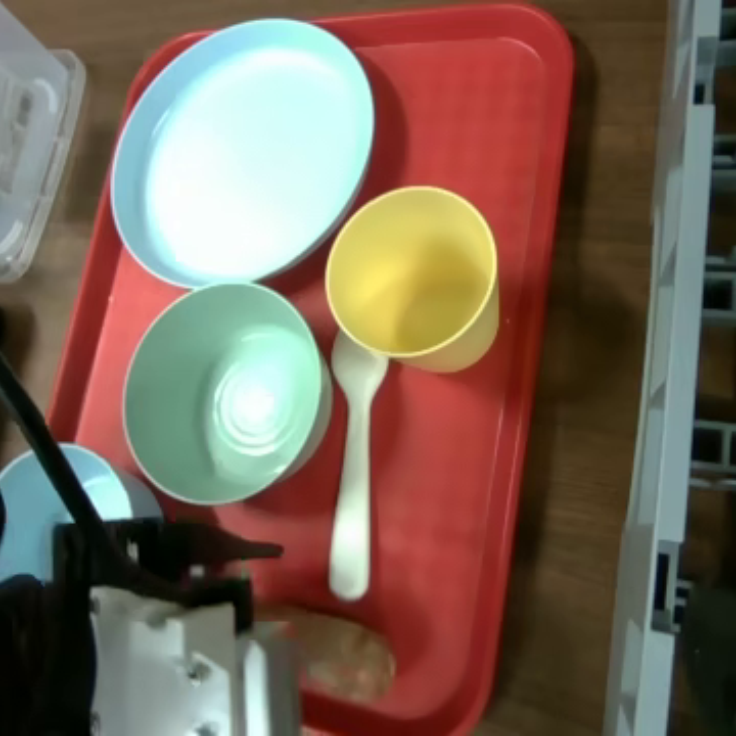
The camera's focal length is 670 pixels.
Is the gripper pointing at the pale blue round plate at (246, 154) tightly enough, meaning within 50 mm?
nope

What distance lies between the small pale green round bowl at (230, 389) and the tips of the gripper, in millimetres? Reply in plain English.
302 mm, roughly.

Tell me how far into the scene the pale blue round plate at (246, 154) sits, measured from the camera. (in millimetres) Reply in plain English.
434 mm from the camera.

Would the small yellow plastic cup at (414, 277) remain out ahead of the end effector after it moves 340 mm forward?
nope

Estimate the left/right move needed to align the gripper with the small yellow plastic cup at (414, 277). (in millimetres) Reply in plain English.
About 23 mm right.

